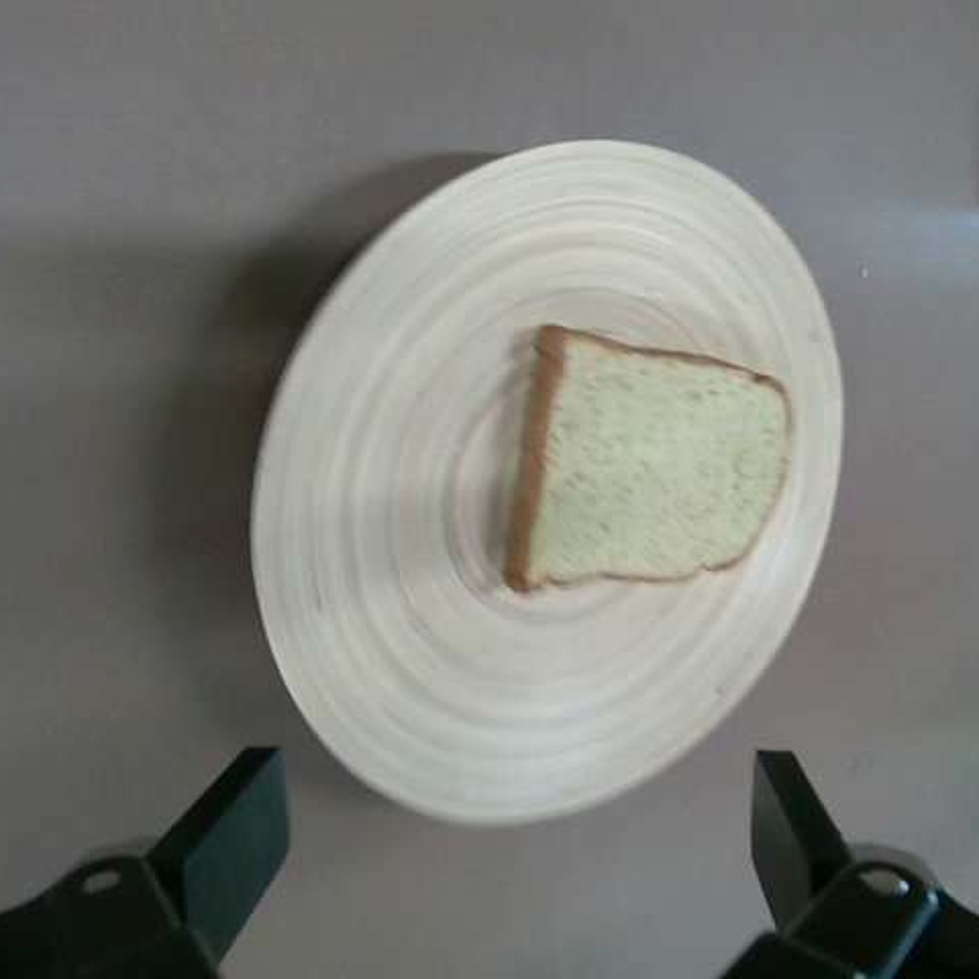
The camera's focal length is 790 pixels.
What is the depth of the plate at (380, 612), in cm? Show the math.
True size ≈ 29.8 cm
Edge pixels: (434, 817), (656, 149)
Size in pixels = √((656 - 434)² + (817 - 149)²) = 704 px
Depth = focal length × true size / size in pixels = 790 × 29.8 / 704 = 33.4 cm
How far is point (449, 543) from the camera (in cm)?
34.6
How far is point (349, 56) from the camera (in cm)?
28.5
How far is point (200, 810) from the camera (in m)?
0.124
